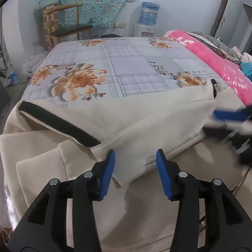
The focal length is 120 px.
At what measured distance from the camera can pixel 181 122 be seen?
0.458ft

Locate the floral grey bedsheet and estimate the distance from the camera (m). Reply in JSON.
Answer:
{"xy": [131, 64], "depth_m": 0.276}

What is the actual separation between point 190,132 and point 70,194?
147mm

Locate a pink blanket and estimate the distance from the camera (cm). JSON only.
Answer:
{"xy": [222, 65], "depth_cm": 32.5}

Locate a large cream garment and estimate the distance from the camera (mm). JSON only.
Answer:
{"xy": [154, 120], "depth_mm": 135}

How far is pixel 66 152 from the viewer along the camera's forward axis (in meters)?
0.115

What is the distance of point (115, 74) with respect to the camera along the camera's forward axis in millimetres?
244

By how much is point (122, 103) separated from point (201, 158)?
5.38 inches

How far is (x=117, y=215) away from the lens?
0.298ft

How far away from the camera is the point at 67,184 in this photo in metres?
0.073

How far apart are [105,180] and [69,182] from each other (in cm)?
2.8

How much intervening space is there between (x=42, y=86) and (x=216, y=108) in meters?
0.353

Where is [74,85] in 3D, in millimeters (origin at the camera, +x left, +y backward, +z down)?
(103, -214, -79)

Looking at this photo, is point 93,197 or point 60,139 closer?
point 93,197

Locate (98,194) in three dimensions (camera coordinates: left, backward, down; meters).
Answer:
(0.018, -0.064, 0.042)

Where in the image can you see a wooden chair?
[67,31]

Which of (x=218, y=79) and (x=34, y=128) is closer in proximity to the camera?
(x=34, y=128)

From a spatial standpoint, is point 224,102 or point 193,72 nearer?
point 224,102

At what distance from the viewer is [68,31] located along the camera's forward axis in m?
0.764

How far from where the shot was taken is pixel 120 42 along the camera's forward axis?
38.0cm

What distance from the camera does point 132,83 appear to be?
0.754 ft
